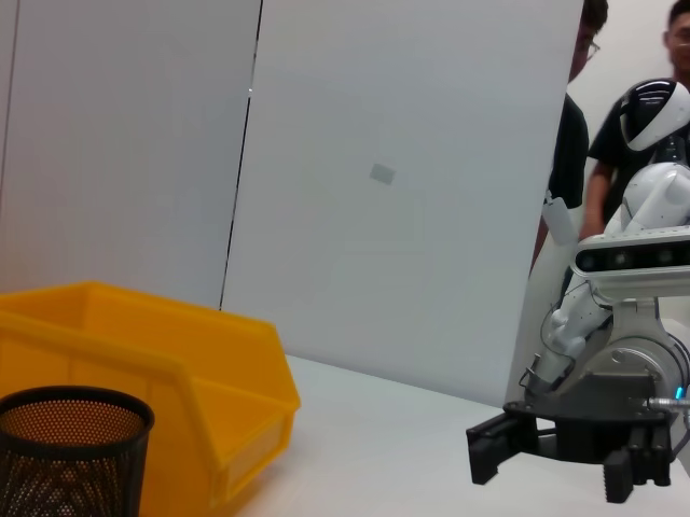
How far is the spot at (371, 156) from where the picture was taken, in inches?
33.5
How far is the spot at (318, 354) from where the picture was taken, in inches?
35.2
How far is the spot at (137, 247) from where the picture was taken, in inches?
28.0
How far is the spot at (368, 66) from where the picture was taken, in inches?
33.1
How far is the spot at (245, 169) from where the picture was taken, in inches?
35.3
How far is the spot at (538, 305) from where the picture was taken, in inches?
93.5
